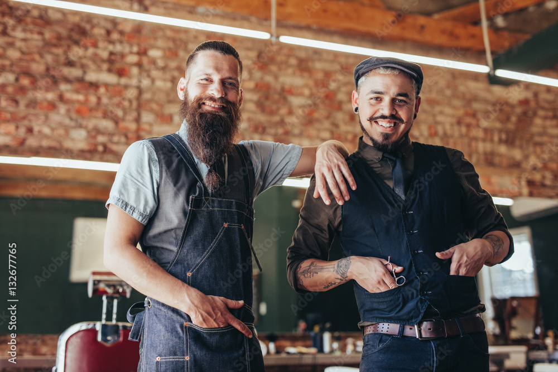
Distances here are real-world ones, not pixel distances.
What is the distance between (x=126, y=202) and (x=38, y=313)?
4.25m

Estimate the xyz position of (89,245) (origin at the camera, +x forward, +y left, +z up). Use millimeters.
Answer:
(5398, 2151, -678)

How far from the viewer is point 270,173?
203cm

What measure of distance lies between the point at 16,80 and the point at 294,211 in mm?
3337

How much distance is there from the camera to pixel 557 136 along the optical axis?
22.3ft

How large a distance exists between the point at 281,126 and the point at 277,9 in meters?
1.40

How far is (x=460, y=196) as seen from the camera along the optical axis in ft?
6.13

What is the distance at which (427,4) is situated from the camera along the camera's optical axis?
6.50 meters

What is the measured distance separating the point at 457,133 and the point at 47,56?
505cm

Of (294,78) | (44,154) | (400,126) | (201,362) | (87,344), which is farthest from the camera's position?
(294,78)

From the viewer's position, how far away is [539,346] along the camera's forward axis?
5656 mm

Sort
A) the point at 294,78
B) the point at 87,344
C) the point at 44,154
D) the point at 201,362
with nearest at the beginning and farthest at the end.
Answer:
the point at 201,362, the point at 87,344, the point at 44,154, the point at 294,78

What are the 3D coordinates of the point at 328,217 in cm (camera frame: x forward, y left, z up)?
(192, -20, -13)

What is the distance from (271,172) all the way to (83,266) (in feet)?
13.3

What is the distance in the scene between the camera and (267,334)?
537 cm

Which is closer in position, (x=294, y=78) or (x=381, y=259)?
(x=381, y=259)

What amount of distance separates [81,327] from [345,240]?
152 cm

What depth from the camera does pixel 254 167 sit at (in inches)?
77.0

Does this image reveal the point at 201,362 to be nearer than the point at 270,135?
Yes

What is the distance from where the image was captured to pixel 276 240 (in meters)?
5.66

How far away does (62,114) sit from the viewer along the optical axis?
16.2 ft

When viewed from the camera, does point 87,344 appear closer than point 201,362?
No

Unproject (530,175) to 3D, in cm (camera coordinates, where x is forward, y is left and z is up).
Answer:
(660, -350, 15)
